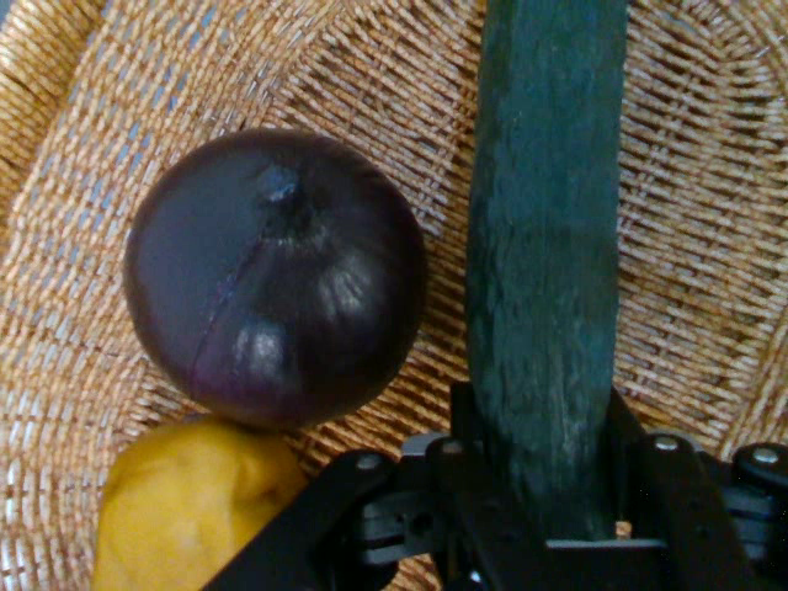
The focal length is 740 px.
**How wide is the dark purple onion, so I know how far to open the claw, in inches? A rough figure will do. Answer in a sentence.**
In reality, the dark purple onion is 3 inches wide.

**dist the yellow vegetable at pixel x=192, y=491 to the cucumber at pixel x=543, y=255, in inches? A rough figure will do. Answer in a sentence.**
The direct distance between the yellow vegetable at pixel x=192, y=491 and the cucumber at pixel x=543, y=255 works out to 4 inches.

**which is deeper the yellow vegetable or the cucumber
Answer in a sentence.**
Comparing the yellow vegetable with the cucumber, the object at greater depth is the yellow vegetable.

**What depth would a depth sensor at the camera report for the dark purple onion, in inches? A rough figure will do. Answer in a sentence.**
From the look of it, the dark purple onion is 7 inches from the camera.

